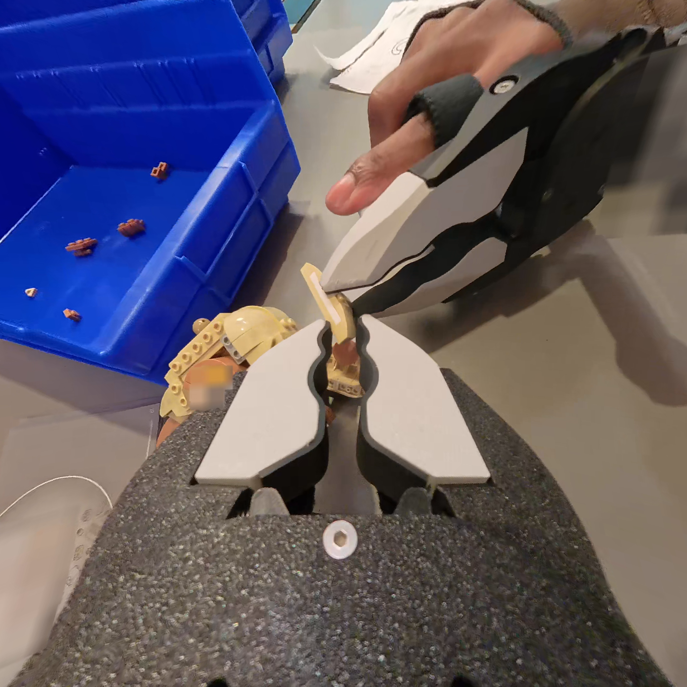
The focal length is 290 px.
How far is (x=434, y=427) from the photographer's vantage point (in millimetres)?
75

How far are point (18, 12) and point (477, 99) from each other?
1.187 ft

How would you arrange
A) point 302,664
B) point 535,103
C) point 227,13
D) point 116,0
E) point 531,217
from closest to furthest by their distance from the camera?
point 302,664
point 535,103
point 531,217
point 227,13
point 116,0

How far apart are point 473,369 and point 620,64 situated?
0.135m

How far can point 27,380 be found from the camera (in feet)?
0.781

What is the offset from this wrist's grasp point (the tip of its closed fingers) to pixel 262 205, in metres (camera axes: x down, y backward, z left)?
(-0.089, -0.062, 0.058)

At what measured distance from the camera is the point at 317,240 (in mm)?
245

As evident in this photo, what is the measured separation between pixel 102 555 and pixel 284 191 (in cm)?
24.0

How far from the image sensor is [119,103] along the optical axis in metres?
0.239

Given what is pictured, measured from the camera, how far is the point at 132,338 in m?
0.141

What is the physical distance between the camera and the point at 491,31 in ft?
0.382

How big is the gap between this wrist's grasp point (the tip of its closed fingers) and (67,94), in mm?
329

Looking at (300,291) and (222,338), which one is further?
(300,291)

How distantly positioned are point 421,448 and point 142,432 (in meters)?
0.203

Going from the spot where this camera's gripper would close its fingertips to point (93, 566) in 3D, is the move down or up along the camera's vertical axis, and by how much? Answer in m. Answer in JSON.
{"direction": "down", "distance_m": 0.048}

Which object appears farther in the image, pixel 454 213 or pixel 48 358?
pixel 48 358

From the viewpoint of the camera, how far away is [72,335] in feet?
0.689

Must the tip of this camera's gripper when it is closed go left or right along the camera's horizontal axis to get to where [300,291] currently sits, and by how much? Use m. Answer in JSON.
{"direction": "left", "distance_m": 0.033}

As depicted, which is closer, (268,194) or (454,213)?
(454,213)

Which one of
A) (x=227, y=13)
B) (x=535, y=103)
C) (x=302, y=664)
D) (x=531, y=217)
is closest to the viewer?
(x=302, y=664)

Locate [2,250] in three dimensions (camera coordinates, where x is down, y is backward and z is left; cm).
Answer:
(-8.9, -27.5, 32.5)

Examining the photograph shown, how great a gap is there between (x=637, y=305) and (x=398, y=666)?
0.740 feet

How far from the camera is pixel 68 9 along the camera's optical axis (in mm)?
210

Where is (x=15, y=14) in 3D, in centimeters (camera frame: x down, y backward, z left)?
(-25.6, -22.5, 25.6)

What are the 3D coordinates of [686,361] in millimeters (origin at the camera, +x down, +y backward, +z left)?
(10, -155, -184)

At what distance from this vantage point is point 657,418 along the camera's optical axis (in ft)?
0.481

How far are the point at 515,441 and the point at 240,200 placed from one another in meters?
0.199
